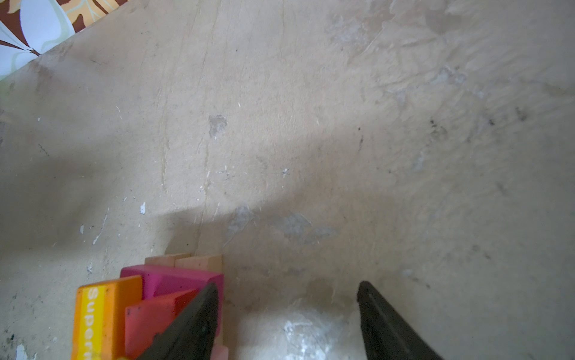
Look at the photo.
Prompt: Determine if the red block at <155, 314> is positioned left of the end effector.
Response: yes

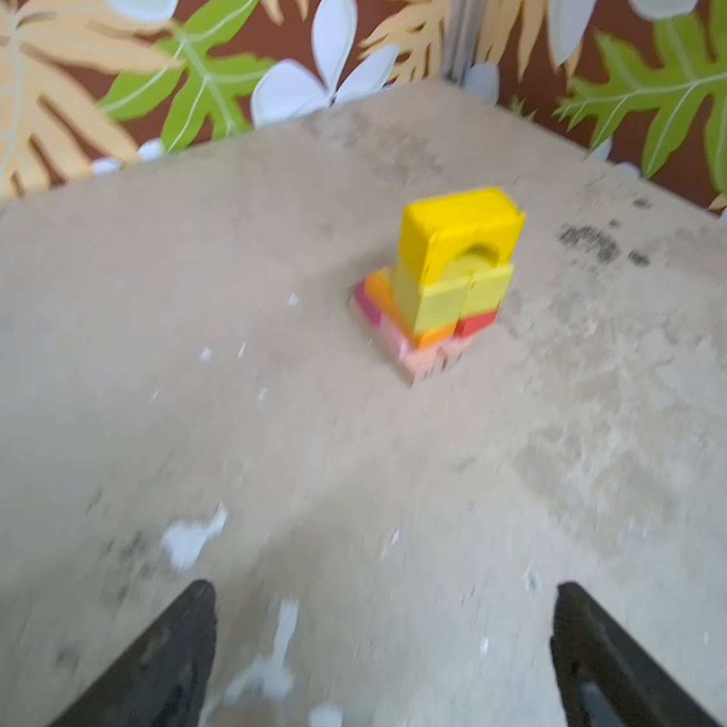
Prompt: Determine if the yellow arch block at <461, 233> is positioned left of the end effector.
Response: no

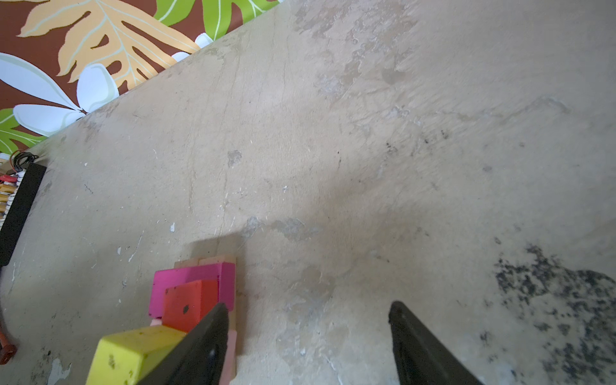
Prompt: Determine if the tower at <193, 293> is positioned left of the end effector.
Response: yes

